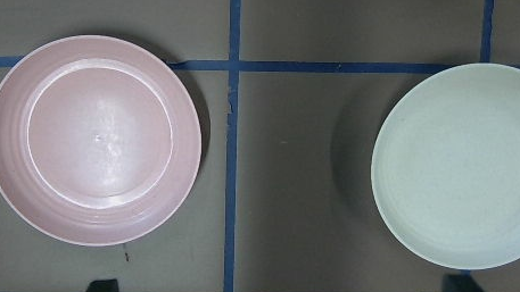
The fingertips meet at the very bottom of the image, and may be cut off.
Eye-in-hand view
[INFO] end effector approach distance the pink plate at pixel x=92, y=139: 35 centimetres.
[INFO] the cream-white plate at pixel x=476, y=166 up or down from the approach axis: Down.
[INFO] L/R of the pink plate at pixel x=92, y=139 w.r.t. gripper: Left.
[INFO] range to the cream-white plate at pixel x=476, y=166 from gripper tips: 42 centimetres.
